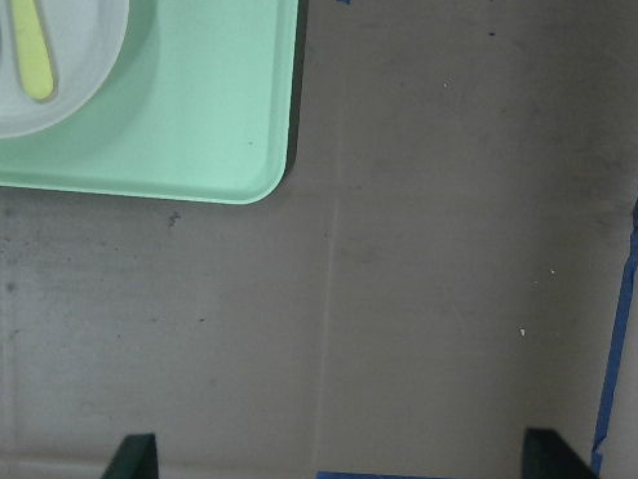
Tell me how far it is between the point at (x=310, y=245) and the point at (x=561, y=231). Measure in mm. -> 192 mm.
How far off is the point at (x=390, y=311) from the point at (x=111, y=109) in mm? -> 261 mm.
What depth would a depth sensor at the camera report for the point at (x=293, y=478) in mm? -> 498 mm.
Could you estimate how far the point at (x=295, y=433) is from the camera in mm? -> 489 mm.
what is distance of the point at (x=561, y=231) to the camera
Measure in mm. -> 464 mm.
